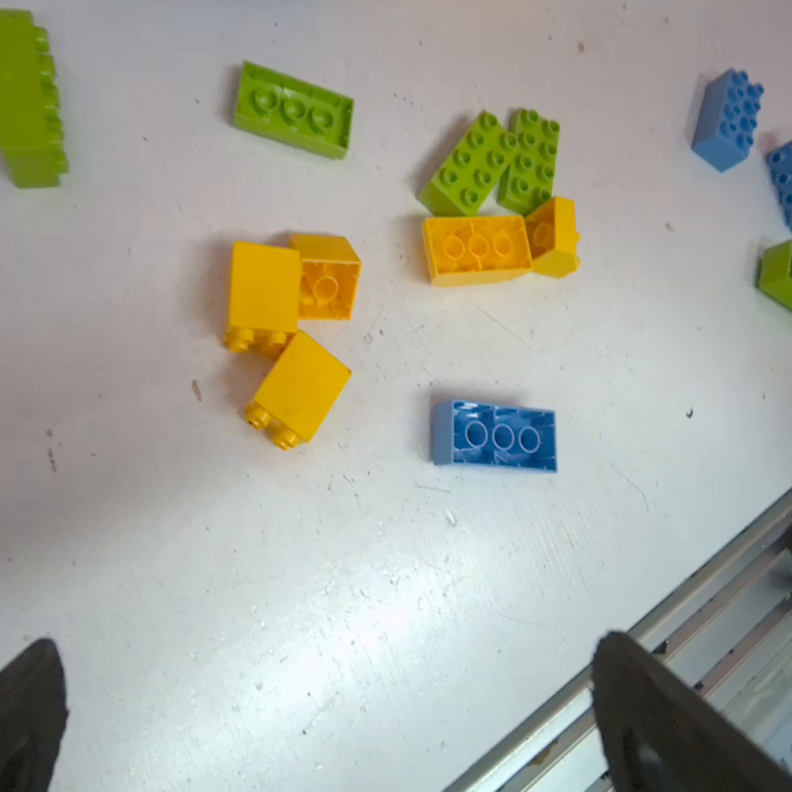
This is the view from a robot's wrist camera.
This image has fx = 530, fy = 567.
Operator: Does nudging the yellow brick at pixel (477, 249) toward the left edge of the picture mean closing in on the blue brick at pixel (730, 105) sideways?
Robot: no
Operator: If I exchange the positions of the blue brick at pixel (730, 105) and the blue lego at pixel (503, 436), which way does the blue brick at pixel (730, 105) travel in this photo, left or right?
Robot: left
Operator: If your gaze crosses the photo side to side and lands on the small yellow lego at pixel (293, 401) later than the blue lego at pixel (503, 436), which edge is it heading toward, right or left?
Robot: left
Operator: In OpenGL-style texture coordinates with v = 0 at the bottom of the image, which has the greater v, the yellow brick at pixel (477, 249) or the blue lego at pixel (503, 436)?
Robot: the yellow brick
